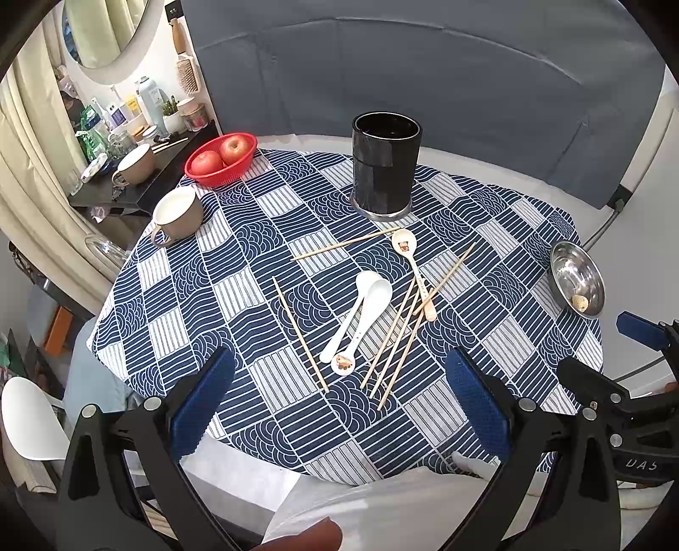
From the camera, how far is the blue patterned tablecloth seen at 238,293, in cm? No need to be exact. 38 cm
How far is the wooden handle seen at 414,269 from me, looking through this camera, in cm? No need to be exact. 38 cm
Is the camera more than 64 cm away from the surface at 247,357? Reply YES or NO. NO
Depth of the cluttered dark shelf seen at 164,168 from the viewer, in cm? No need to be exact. 49 cm
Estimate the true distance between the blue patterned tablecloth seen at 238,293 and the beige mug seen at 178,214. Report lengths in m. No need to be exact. 0.19 m
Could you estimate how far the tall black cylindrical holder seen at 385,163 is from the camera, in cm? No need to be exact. 35 cm
